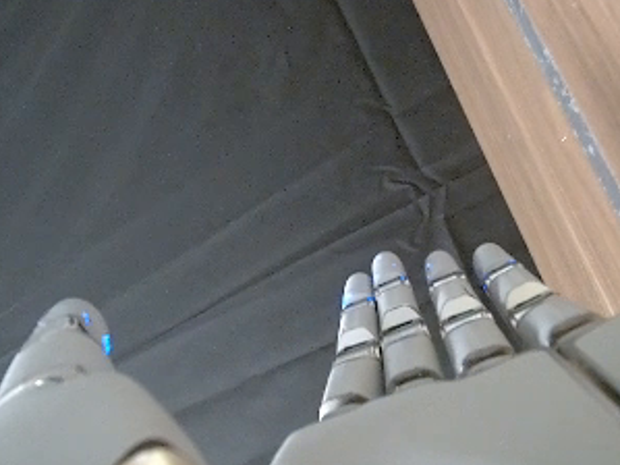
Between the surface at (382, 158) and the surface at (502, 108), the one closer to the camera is the surface at (502, 108).
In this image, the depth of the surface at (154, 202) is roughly 27 inches.
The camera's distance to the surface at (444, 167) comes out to 22 inches.
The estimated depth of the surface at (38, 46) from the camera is 34 inches.
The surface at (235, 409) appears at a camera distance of 23 inches.
